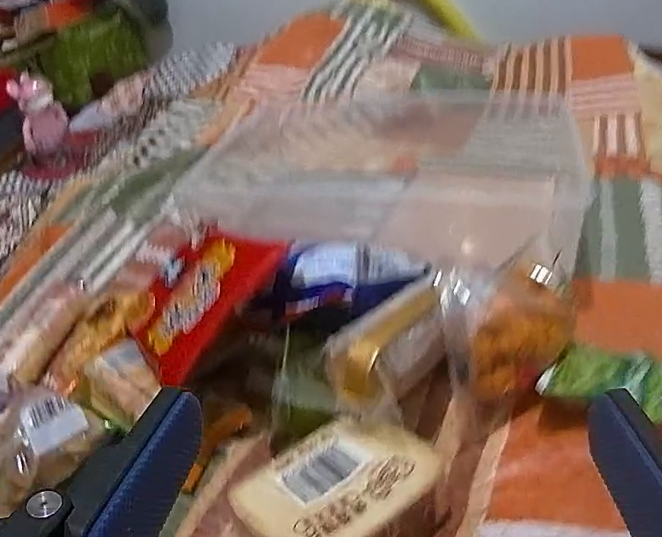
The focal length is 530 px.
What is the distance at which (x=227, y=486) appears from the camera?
0.751ft

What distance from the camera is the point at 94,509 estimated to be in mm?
72

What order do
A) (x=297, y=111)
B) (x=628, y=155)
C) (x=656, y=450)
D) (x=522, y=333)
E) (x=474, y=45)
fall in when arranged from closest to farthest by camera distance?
(x=656, y=450), (x=522, y=333), (x=297, y=111), (x=628, y=155), (x=474, y=45)

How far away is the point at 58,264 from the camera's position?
42.1cm

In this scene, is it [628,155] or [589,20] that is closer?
[628,155]

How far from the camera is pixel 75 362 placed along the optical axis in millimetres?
299

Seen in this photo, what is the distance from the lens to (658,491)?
0.231 ft

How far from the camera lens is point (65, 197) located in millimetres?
599

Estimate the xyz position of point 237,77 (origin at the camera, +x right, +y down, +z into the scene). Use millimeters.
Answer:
(-163, -318, 838)

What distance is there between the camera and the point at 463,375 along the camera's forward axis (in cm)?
22.6

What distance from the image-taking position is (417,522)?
18.2 centimetres

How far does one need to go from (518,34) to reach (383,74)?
1.083 meters

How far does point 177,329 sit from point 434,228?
0.476ft

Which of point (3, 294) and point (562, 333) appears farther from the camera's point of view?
point (3, 294)

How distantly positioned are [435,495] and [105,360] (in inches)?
7.52

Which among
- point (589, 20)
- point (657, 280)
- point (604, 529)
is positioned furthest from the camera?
point (589, 20)

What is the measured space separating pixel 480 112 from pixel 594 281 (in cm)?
16.3

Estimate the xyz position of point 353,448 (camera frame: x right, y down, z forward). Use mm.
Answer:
(8, 71, 200)

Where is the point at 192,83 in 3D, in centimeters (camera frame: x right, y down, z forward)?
(-33.5, -43.0, 115.8)

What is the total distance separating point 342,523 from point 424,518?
0.117 ft

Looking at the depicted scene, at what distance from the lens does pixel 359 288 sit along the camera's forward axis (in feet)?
0.833

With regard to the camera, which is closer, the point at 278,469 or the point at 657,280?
the point at 278,469

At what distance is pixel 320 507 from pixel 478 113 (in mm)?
318
